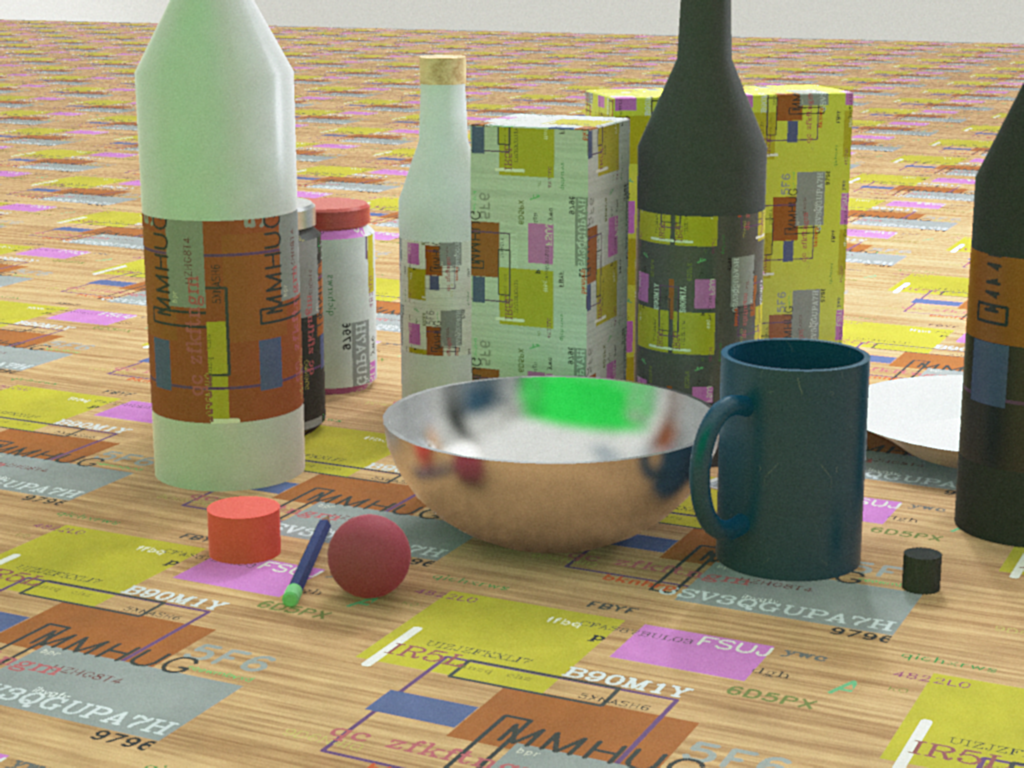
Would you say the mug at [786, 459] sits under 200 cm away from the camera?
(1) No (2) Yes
2
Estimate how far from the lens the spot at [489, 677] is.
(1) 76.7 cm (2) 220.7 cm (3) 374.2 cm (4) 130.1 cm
1
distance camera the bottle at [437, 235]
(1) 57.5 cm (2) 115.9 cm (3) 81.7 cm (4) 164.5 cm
2
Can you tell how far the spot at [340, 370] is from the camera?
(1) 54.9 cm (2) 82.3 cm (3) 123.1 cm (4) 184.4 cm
3
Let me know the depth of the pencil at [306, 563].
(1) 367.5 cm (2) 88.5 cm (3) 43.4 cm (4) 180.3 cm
2
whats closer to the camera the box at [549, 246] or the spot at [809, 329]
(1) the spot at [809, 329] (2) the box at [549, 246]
2
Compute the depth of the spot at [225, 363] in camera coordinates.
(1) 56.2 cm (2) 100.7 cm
2
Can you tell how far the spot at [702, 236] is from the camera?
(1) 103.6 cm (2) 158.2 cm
1
